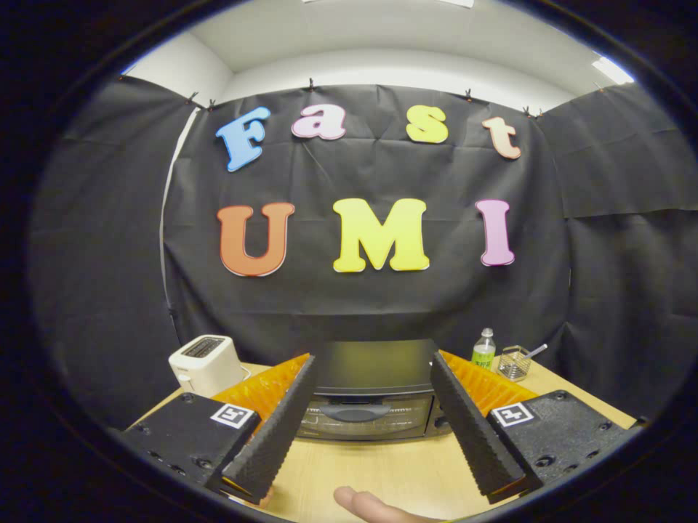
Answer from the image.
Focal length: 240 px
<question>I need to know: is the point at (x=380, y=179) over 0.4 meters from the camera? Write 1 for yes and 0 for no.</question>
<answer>1</answer>
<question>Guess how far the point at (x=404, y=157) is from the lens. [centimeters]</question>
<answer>Roughly 87.9 centimeters.</answer>
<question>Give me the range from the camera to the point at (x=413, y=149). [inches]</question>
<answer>I'd say 34.7 inches.</answer>
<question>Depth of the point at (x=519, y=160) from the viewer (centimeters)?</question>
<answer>Looks like 84.3 centimeters.</answer>
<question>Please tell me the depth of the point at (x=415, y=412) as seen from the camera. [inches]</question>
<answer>11.7 inches or so.</answer>
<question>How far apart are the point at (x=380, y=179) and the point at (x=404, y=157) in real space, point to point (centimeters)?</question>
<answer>Just about 15.9 centimeters.</answer>
